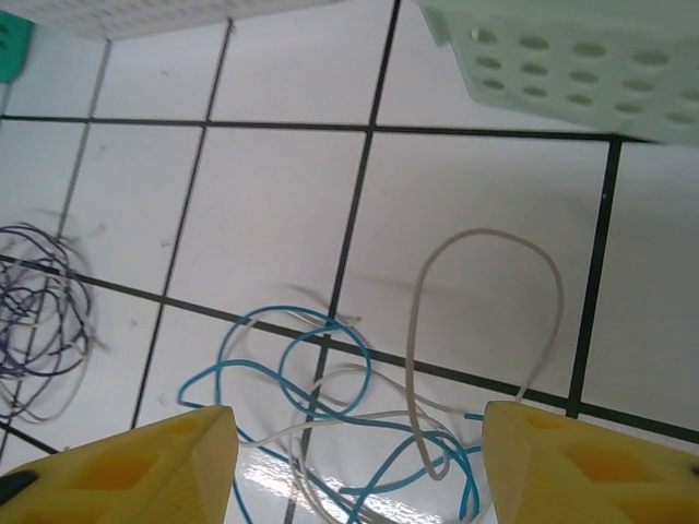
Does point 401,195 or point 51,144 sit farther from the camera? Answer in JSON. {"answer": "point 51,144"}
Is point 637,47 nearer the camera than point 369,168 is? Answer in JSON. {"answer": true}
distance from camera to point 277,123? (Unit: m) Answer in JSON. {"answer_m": 0.22}
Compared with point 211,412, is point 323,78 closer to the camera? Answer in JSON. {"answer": false}
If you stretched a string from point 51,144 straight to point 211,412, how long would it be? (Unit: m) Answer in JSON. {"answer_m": 0.29}
